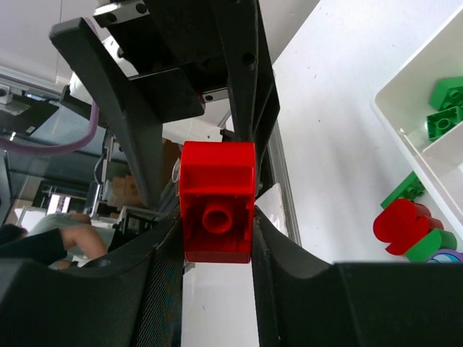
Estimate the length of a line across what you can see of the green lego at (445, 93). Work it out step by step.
Real size: about 3.4 cm
Opposite edges: (445, 78), (445, 108)
Size in pixels = 108 - 78 = 30 px
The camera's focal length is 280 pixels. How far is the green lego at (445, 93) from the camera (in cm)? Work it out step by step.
Depth = focal length * real size / size in pixels = 280 * 3.4 / 30 = 31.7 cm
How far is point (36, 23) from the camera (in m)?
0.726
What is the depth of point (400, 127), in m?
0.353
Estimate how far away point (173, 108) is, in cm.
22.3
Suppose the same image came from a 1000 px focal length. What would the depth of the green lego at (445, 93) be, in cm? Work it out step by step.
Depth = focal length * real size / size in pixels = 1000 * 3.4 / 30 = 113.3 cm
